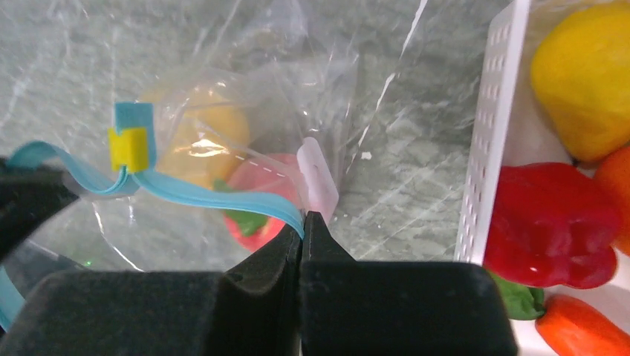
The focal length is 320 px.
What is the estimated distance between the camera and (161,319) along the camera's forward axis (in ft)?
0.099

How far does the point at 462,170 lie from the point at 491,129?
72 millimetres

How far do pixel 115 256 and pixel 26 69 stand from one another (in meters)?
0.200

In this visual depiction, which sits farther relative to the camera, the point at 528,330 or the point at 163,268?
the point at 163,268

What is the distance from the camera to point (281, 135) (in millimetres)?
261

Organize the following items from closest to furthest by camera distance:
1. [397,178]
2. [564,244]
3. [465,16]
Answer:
[564,244]
[465,16]
[397,178]

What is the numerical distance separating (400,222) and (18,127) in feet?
1.261

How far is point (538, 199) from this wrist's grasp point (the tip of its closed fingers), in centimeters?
11.8

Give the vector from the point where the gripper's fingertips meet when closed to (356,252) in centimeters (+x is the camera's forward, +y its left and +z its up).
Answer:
(12.8, -3.6, -4.7)

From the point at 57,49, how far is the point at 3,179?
0.202 meters

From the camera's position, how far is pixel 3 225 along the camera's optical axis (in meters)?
0.154

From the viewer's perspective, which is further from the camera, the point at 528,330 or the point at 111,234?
the point at 111,234

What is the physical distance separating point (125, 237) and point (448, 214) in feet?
1.035

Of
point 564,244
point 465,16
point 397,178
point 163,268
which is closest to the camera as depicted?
point 564,244

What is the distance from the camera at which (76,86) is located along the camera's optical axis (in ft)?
0.956

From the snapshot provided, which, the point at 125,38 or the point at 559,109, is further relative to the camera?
the point at 125,38

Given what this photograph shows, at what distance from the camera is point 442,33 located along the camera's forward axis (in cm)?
21.4

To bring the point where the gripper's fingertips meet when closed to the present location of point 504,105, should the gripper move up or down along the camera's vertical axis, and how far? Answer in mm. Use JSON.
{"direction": "up", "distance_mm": 51}

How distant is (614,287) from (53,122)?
0.500 metres

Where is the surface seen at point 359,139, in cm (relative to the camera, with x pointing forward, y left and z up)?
(24.8, -2.9, 2.8)

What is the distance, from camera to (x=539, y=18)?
7.55 inches

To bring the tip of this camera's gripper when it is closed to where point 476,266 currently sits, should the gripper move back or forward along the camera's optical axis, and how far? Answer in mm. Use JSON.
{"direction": "back", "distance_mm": 114}

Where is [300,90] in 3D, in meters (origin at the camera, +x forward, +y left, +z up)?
(0.247, 0.016, 0.066)

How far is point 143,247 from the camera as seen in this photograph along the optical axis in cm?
33.2

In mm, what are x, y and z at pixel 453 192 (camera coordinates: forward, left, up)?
(244, -101, -12)

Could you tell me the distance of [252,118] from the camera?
26.1cm

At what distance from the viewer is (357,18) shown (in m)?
0.223
